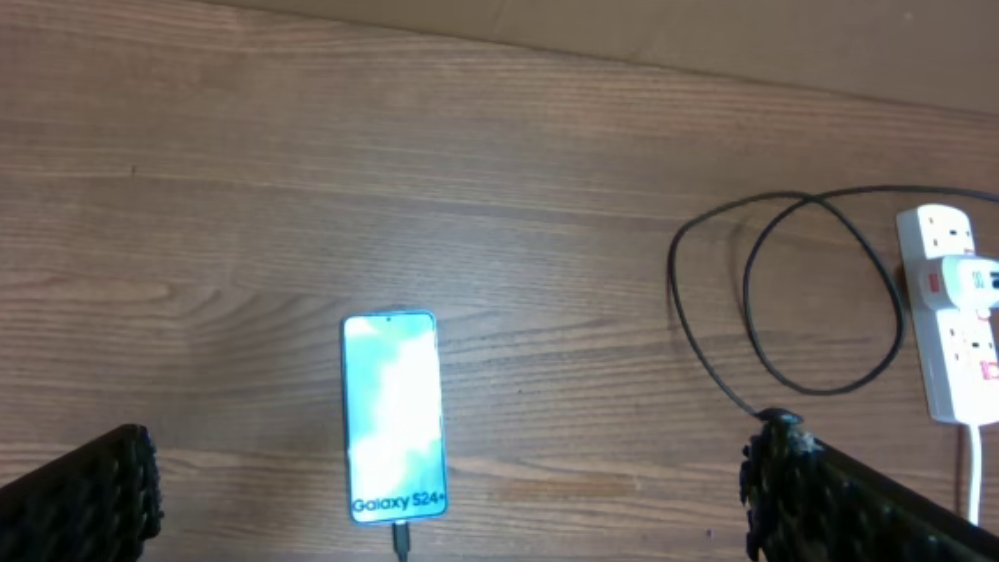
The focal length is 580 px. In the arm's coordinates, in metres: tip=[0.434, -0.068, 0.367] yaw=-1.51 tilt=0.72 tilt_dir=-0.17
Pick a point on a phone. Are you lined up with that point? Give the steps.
Phone: pixel (389, 340)
Going straight down, the gripper lands at: (341, 405)
Gap right in the image ≈ 0.035 m
Gap up in the image ≈ 0.051 m
Image right, in the arm's axes = (cos(yaw), sin(yaw)) = (cos(-1.51), sin(-1.51)) = (0.061, -0.998)
Image up, in the arm's axes = (-sin(yaw), cos(yaw)) = (0.998, 0.061)
Move = gap right * image right + gap up * image up = 0.035 * (0.061, -0.998) + 0.051 * (0.998, 0.061) = (0.053, -0.032) m
Goal = tip + move = (0.434, -0.068) + (0.053, -0.032) = (0.487, -0.100) m
Distance to move = sqrt(0.053^2 + (-0.032)^2) = 0.062 m
Lined up (within 0.02 m)? 0.062 >= 0.02, so no
